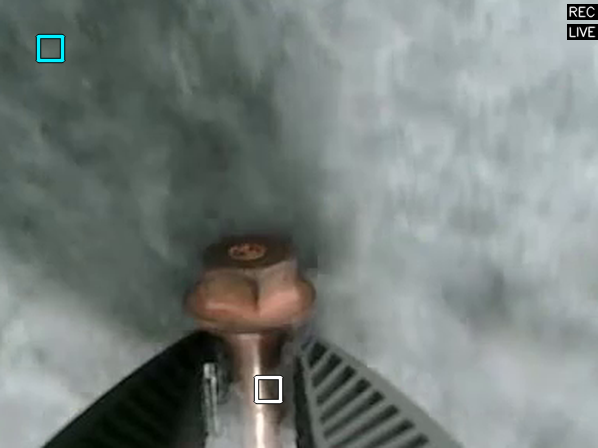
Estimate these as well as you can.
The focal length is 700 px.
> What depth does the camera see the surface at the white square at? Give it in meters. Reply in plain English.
Measured from the camera, the surface at the white square is 0.113 metres away.
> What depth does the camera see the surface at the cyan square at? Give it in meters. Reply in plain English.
In camera coordinates, the surface at the cyan square has a depth of 0.100 metres.
